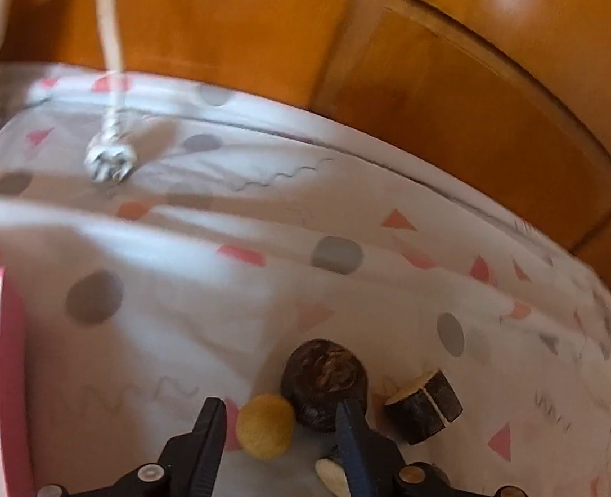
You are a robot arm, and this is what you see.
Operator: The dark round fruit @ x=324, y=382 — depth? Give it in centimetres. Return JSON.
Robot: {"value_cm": 14.0}
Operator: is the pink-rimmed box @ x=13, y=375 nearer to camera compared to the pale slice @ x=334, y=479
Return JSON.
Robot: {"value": true}
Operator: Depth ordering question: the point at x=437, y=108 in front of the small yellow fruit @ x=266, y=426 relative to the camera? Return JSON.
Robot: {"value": false}
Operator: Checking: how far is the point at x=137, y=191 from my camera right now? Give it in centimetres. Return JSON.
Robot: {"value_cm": 19.9}
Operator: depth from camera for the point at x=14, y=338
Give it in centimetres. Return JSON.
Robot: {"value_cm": 10.1}
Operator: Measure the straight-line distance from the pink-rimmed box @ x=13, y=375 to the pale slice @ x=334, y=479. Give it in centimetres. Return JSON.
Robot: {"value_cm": 14.2}
